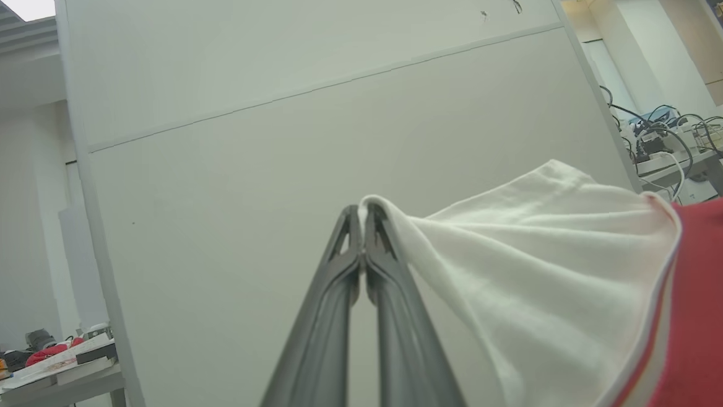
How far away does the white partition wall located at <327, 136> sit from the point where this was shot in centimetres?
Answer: 61.3
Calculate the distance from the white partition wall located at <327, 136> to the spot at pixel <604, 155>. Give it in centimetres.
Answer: 63.9
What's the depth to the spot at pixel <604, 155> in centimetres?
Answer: 69.9
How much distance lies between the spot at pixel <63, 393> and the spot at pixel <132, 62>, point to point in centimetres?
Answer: 74.1
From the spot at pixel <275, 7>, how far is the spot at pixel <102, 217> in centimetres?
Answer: 55.6
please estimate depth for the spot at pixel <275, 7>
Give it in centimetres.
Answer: 62.8
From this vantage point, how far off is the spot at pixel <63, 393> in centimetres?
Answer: 61.6
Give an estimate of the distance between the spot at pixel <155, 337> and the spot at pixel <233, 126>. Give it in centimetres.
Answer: 42.5
